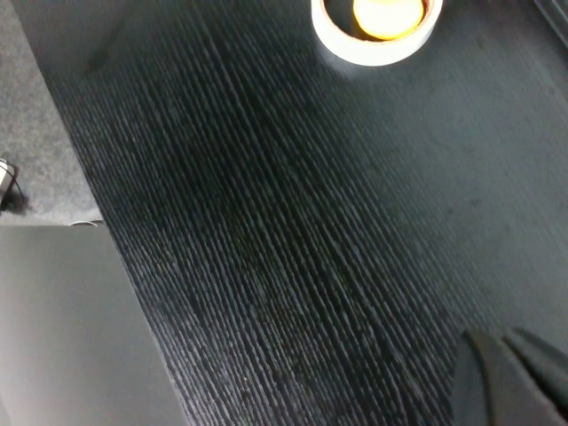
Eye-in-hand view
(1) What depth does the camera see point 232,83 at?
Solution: 0.407m
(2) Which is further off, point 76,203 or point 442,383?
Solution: Point 76,203
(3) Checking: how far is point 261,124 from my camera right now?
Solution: 0.399m
